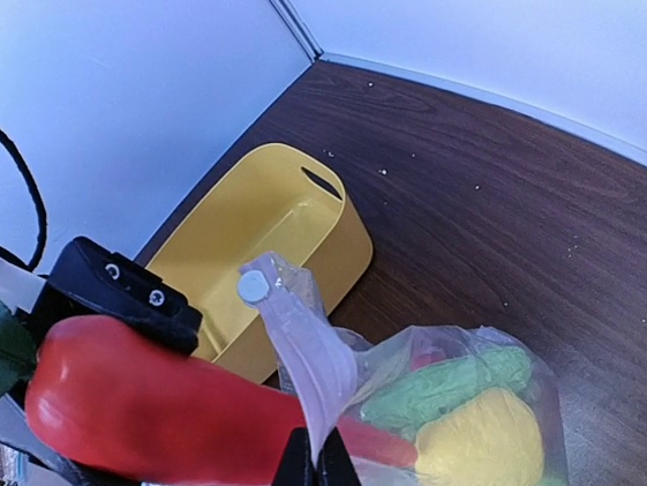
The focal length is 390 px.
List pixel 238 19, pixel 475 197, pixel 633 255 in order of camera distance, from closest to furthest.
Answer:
pixel 633 255 < pixel 475 197 < pixel 238 19

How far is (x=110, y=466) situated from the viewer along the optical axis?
0.07 m

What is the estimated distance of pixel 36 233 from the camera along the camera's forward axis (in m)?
0.63

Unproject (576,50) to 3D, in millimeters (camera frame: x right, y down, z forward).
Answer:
(292, -218, 346)

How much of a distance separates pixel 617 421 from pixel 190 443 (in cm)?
36.7

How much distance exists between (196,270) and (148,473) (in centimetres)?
49.1

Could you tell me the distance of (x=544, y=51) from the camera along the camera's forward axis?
38.6 cm

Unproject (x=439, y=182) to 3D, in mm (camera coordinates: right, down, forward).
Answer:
(150, -77, 486)

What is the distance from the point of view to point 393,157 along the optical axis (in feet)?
1.78

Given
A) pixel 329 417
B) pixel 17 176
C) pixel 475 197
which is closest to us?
pixel 329 417

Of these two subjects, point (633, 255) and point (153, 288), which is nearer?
point (153, 288)

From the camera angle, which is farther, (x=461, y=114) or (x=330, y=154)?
(x=330, y=154)

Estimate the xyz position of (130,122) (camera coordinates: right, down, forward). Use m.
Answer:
(-0.373, -0.232, 0.671)

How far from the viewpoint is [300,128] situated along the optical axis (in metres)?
0.69

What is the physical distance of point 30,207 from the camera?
604 millimetres

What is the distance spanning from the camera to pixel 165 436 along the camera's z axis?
81 millimetres

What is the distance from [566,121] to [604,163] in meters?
0.09

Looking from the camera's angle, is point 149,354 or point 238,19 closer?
point 149,354

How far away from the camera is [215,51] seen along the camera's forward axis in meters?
0.71

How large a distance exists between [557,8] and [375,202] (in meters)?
0.34

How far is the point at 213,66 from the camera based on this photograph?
28.48 inches

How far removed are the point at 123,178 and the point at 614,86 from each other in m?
0.83

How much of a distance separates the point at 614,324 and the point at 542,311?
0.08m
